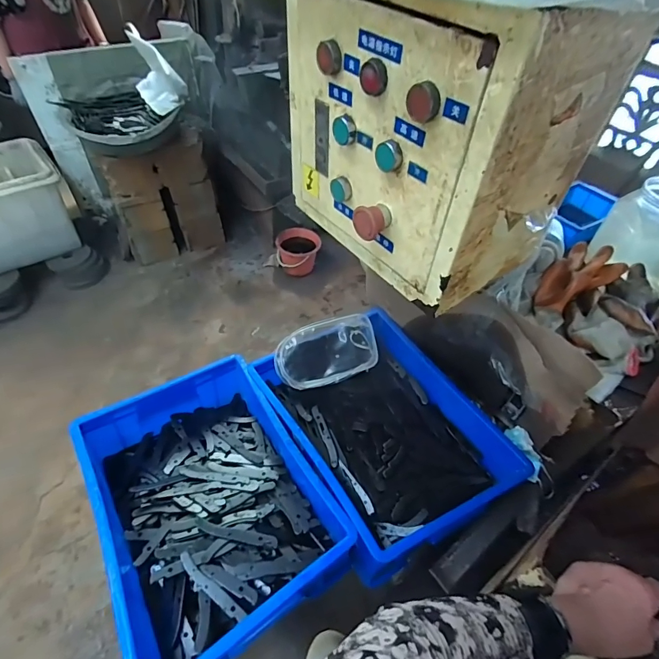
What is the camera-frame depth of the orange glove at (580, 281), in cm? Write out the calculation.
Edges: (533, 301), (613, 251)
Physical size across the view ≈ 15.0 cm
Apparent size = √((613 − 533)² + (301 − 251)²) = 94 px
Focal length ≈ 400 px
Distance from the camera = focal length × physical size / apparent size = 400 × 15.0 / 94 = 63.8 cm
